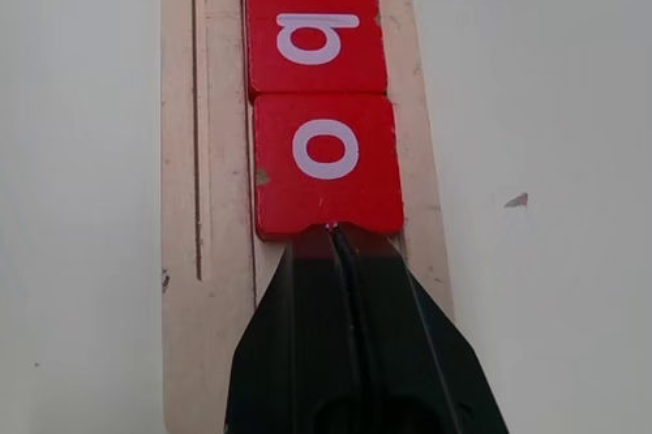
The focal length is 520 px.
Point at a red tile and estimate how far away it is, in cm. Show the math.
Pixel: (326, 147)
Edge pixels: (256, 167), (396, 164)
Size in the image = sqrt((396 - 256)**2 + (167 - 164)**2) = 140 px
True size ~ 3.0 cm
Distance = focal length * true size / size in the image = 520 * 3.0 / 140 = 11.1 cm
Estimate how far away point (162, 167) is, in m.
0.111
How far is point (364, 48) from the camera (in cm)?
11.6
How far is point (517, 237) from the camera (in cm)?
12.1
